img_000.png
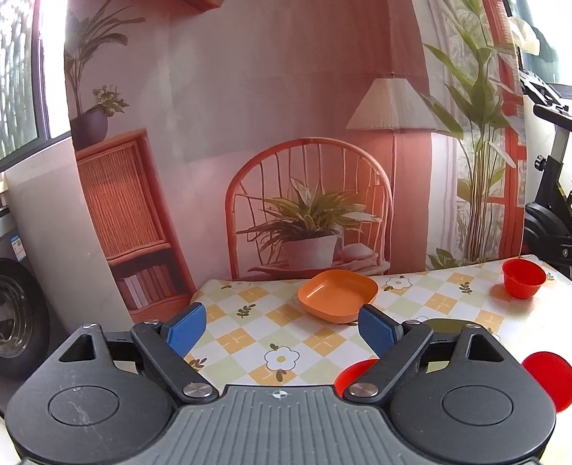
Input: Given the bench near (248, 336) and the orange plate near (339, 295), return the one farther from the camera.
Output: The orange plate.
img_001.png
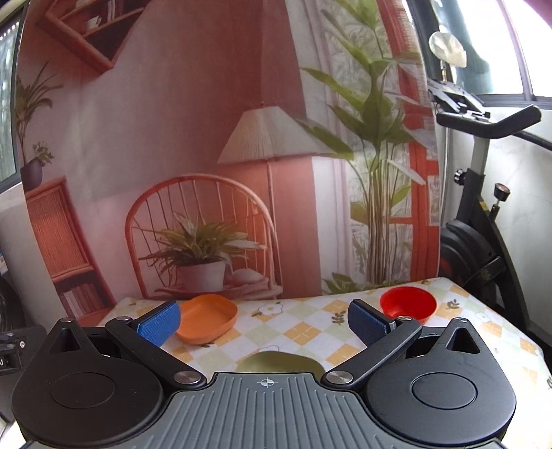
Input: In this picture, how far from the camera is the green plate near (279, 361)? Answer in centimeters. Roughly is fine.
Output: 40cm.
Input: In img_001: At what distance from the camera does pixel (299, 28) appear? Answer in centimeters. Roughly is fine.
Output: 48cm.
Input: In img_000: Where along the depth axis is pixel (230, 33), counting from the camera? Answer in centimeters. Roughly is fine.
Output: 48cm.
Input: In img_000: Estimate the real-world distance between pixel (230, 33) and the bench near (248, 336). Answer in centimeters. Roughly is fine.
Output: 62cm.
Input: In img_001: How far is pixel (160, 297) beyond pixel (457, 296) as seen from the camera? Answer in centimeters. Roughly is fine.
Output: 28cm.
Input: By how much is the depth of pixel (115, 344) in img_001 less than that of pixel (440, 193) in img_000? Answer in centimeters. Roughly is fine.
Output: 60cm.
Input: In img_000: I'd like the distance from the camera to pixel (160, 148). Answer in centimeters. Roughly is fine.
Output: 57cm.
